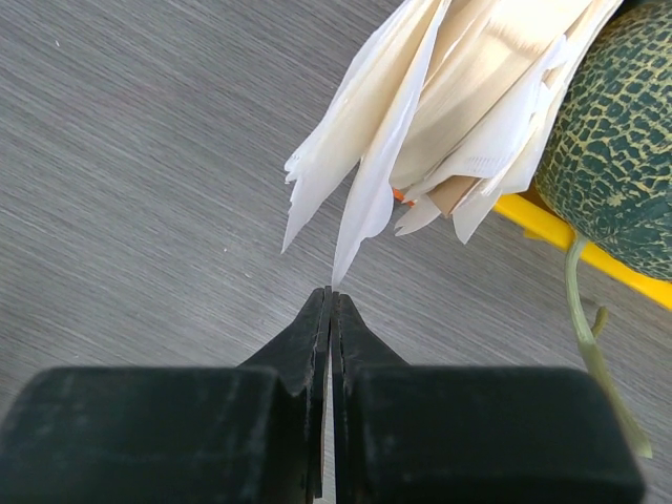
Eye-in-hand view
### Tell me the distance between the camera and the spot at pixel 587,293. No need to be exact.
It's roughly 28 centimeters from the lens.

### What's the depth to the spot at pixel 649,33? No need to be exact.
It's 14 centimeters away.

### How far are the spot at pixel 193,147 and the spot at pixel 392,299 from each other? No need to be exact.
Straight line: 16 centimeters.

